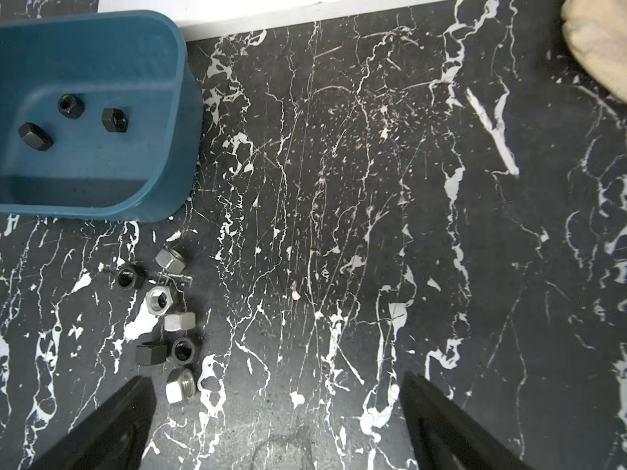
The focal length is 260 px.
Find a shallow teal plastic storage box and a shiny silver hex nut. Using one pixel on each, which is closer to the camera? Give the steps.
Shallow teal plastic storage box: pixel (113, 57), depth ≈ 27.7 cm
Shiny silver hex nut: pixel (178, 322), depth ≈ 21.5 cm
Depths: 21.5 < 27.7
Answer: shiny silver hex nut
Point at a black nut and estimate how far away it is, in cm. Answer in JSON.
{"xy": [35, 136], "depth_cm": 27.3}
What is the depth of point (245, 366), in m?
0.21
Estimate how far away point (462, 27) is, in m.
0.24
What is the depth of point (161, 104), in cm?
27.4
